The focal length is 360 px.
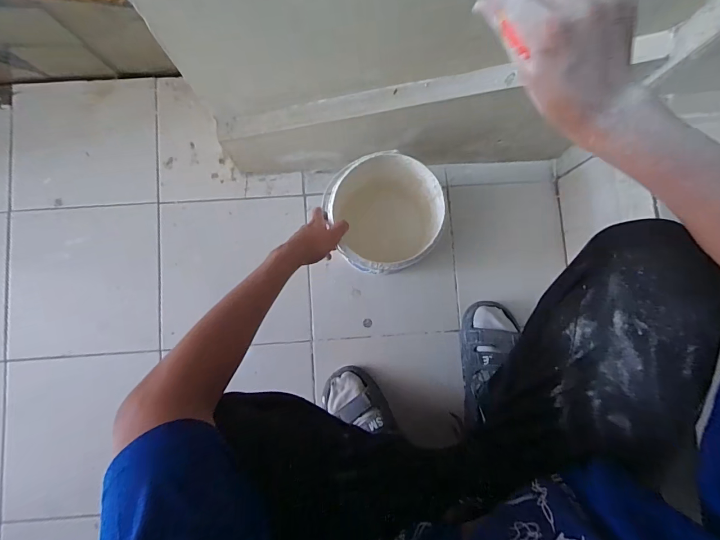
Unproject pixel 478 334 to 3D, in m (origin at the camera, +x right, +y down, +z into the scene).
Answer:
(0.228, 0.125, 0.695)

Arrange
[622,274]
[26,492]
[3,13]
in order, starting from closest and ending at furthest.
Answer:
[622,274]
[3,13]
[26,492]

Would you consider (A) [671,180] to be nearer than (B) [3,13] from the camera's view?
Yes

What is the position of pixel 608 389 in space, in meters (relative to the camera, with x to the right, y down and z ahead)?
(0.233, 0.112, 0.338)

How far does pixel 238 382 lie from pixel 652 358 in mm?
648

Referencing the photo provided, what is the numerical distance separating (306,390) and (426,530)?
493 mm

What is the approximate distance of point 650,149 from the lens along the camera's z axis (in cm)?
27.0

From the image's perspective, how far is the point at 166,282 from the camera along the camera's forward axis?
73.8cm

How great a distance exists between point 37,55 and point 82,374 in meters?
0.69

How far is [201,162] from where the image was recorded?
0.76 m

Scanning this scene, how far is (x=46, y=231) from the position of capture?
762 mm

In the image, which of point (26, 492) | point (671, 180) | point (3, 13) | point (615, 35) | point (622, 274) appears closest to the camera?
point (615, 35)

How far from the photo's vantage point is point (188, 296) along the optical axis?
74.8 cm

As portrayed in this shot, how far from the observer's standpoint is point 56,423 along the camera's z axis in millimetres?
787

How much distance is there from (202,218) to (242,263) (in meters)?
0.12

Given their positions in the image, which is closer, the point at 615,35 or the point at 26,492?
the point at 615,35

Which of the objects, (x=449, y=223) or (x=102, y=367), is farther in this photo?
(x=102, y=367)

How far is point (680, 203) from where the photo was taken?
0.28 m

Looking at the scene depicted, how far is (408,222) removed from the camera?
2.445 ft

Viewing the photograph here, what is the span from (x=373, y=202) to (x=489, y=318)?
12.57 inches

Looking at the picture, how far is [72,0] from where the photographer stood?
0.58 meters

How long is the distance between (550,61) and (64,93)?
0.99 meters

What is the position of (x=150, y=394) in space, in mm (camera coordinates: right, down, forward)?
(-169, 100, 291)
